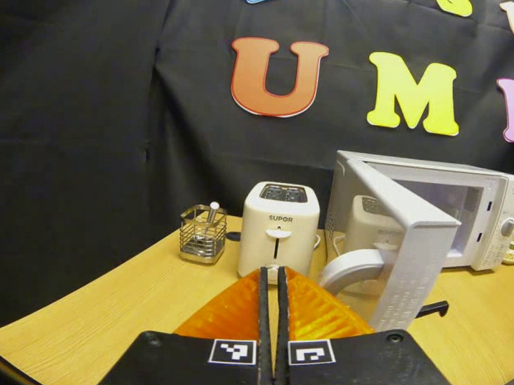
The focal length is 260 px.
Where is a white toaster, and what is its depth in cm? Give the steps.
Location: (281, 209)
Opposite edges: (242, 228), (317, 235)
Size in pixels = sqrt((317 - 242)^2 + (235 - 228)^2) = 75 px
Real size: about 11.7 cm
Distance from the camera = focal length * real size / size in pixels = 260 * 11.7 / 75 = 40.6 cm
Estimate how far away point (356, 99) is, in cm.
82.4
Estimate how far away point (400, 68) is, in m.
0.817
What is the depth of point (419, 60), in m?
0.810
